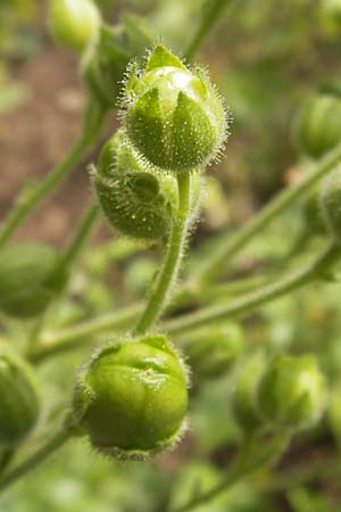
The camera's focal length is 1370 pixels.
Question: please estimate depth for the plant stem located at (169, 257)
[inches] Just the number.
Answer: 4.8

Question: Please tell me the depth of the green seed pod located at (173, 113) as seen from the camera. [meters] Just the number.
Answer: 0.112

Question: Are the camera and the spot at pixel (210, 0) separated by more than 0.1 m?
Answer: yes

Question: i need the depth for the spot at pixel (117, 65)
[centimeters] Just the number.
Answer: 15.2

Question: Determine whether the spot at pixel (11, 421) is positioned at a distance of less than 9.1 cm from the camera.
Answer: no

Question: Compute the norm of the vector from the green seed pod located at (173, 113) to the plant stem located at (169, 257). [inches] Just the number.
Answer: 0.6

